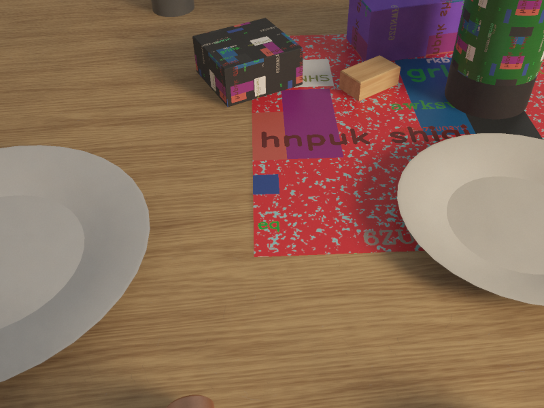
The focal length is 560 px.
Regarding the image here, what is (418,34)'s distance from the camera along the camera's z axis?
0.668 meters

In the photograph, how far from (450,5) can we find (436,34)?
35 millimetres

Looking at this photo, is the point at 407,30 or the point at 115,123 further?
the point at 407,30

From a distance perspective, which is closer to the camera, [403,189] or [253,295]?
[253,295]

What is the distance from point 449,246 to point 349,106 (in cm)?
22.6

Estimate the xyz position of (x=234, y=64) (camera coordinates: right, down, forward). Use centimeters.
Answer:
(-4.0, -14.7, 59.1)

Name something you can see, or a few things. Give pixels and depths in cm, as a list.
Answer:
- block (369, 77): 61.1 cm
- box (248, 61): 59.5 cm

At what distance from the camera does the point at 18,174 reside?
20.53 inches

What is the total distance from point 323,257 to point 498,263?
136 millimetres

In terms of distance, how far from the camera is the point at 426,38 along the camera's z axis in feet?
2.211

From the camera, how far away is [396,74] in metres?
0.631

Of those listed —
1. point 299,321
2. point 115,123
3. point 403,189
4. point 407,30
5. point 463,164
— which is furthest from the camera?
point 407,30

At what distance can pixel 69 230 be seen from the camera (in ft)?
1.560

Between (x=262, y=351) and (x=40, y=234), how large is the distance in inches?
8.60

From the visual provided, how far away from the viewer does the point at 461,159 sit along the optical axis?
522mm

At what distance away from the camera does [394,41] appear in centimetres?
66.7

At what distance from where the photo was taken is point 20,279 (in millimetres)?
437

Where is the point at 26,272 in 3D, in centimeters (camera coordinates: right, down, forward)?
(-19.3, 5.4, 44.2)
